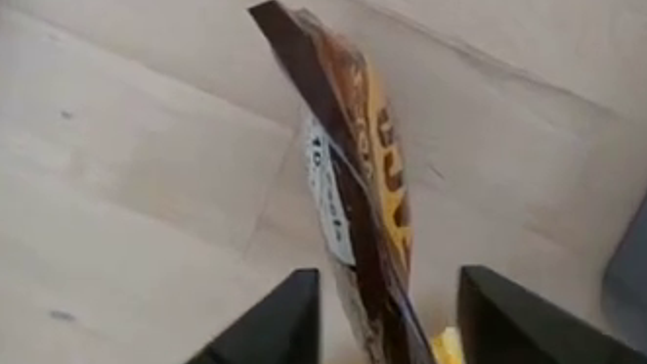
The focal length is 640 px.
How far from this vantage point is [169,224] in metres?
0.21

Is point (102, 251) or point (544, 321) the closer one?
point (544, 321)

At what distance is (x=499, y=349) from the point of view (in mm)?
86

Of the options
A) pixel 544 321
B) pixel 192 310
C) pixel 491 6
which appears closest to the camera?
pixel 544 321

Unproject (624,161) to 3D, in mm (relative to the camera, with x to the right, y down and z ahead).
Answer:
(98, -7, 205)

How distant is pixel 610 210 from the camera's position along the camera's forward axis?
0.683 feet

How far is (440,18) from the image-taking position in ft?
0.64

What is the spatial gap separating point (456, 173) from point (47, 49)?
0.446 feet

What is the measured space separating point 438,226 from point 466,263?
0.02 metres

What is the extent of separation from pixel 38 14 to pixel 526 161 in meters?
0.16

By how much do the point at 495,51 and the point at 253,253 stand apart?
4.02 inches

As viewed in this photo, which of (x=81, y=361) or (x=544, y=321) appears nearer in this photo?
(x=544, y=321)

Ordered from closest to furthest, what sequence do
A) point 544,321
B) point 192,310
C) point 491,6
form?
point 544,321
point 491,6
point 192,310

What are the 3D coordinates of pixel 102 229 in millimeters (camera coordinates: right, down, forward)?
(-74, 16, 212)

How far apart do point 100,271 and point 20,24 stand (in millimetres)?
84

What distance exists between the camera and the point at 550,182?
20.7 centimetres

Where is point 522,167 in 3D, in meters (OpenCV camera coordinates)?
(0.065, -0.005, 0.206)

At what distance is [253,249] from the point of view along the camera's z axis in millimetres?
213

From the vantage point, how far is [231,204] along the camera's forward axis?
0.688 ft

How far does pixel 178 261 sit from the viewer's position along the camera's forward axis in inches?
8.43

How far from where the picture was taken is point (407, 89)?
20.0 cm

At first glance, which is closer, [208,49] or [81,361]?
[208,49]

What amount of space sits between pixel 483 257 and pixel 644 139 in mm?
64
